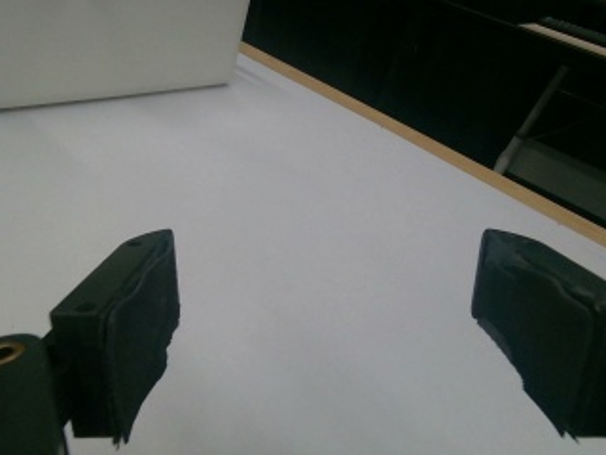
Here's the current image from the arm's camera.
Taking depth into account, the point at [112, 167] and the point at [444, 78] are 1.6 m apart.
